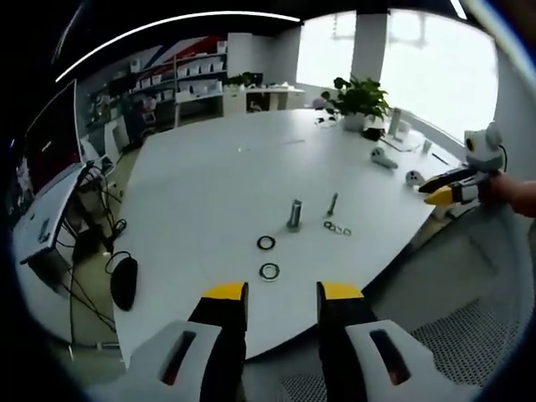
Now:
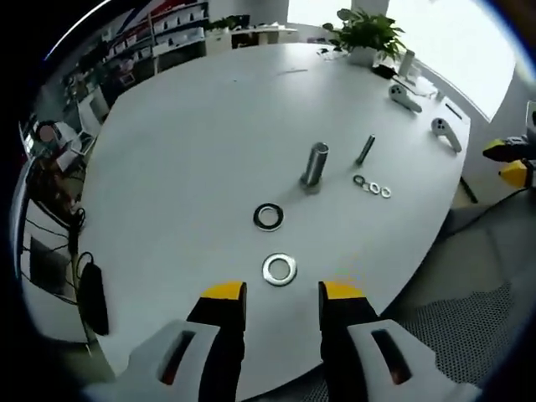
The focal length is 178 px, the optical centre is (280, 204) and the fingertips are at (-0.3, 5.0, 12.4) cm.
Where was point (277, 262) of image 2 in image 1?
[269, 268]
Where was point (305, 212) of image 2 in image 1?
[289, 242]
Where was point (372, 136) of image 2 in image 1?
[337, 193]
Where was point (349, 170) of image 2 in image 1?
[323, 217]
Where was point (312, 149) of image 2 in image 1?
[293, 203]
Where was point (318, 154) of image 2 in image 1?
[295, 207]
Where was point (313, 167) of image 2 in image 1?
[294, 214]
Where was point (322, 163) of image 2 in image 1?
[298, 213]
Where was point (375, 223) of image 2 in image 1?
[337, 251]
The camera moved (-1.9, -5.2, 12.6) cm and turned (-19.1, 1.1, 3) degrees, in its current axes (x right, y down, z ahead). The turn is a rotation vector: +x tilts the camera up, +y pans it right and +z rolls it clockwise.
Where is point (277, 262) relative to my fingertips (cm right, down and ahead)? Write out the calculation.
Match in image 1: (269, 268)
Lens distortion: small
Without the rotation = (269, 268) rotated by (19.1, -1.1, -3) degrees = (268, 207)
Parallax in y = 207 − 262 = -55 px
Pixels from centre = 207 − 204 = 3 px
Depth = (focal length × move down − pixels from centre × move ahead) ÷ parallax = (178 × (-5.2) − 3 × 12.6) ÷ (-55) = (-925.6 − 37.8) ÷ (-55) = -963.4 ÷ (-55) = 17.5 cm
Right of the camera ≈ -0.2 cm
Down from the camera ≈ 5.9 cm
Offset = (right, down, depth) − fingertips = (-0.2, 5.9, 17.5) − (-0.3, 5.0, 12.4) = (0.1, 0.9, 5.1) cm
Would the fingertips close on that exact spot? no
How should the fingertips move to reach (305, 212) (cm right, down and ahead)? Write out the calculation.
Match in image 1: (289, 242)
Lens distortion: small
Without the rotation = (289, 242) rotated by (19.1, -1.1, -3) degrees = (286, 182)
Parallax in y = 182 − 212 = -30 px
Pixels from centre = 182 − 204 = -22 px
Depth = (focal length × move down − pixels from centre × move ahead) ÷ parallax = (178 × (-5.2) − (-22) × 12.6) ÷ (-30) = (-925.6 − (-277.2)) ÷ (-30) = -648.4 ÷ (-30) = 21.6 cm
Right of the camera = (x − centre x) × depth ÷ focal length = (305 − 280) × 21.6 ÷ 178 = 3.0 cm
Down from the camera = (y − centre y) × depth ÷ focal length = (212 − 204) × 21.6 ÷ 178 = 1.0 cm
Offset = (right, down, depth) − fingertips = (3.0, 1.0, 21.6) − (-0.3, 5.0, 12.4) = (3.3, -4.0, 9.2) cm
Would the fingertips close on that exact spot? no
